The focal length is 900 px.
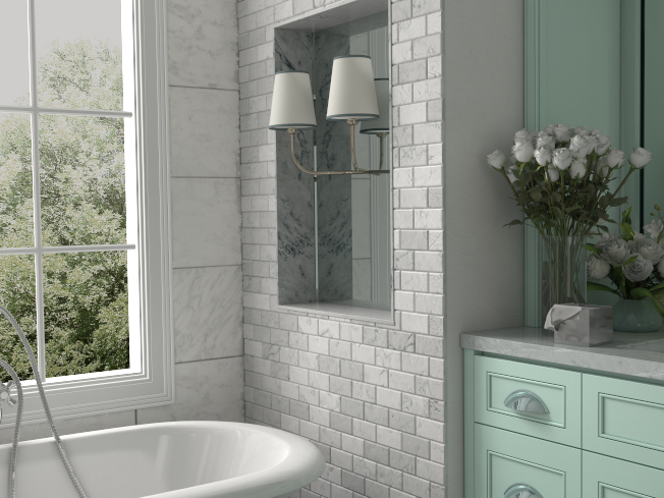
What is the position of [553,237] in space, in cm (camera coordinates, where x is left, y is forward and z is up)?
(-66, 276, 3)

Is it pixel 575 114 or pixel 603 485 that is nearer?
pixel 603 485

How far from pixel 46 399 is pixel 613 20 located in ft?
7.71

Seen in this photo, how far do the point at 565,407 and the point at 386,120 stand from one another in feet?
4.10

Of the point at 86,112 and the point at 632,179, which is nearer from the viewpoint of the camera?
the point at 632,179

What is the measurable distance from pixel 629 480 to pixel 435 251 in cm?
87

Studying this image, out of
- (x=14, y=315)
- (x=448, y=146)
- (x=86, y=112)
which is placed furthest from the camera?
(x=14, y=315)

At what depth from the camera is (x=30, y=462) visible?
2.98 m

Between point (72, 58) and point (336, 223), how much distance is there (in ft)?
19.1

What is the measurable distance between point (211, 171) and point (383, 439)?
52.2 inches

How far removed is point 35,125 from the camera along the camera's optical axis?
3275 millimetres

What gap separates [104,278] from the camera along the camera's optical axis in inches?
345

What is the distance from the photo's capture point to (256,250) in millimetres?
3698

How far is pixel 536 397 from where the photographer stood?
8.68 ft

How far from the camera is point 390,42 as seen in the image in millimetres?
2977

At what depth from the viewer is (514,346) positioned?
2691mm

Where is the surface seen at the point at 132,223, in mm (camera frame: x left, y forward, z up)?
(791, 3542, 102)

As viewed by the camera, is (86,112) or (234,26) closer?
(86,112)

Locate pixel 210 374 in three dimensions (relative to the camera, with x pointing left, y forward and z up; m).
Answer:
(0.50, 3.71, -0.52)

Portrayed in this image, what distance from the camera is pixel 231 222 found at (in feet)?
12.3

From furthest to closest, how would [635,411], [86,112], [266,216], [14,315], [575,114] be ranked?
1. [14,315]
2. [266,216]
3. [86,112]
4. [575,114]
5. [635,411]

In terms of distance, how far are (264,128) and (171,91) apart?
1.31 ft

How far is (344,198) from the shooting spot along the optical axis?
3508 millimetres
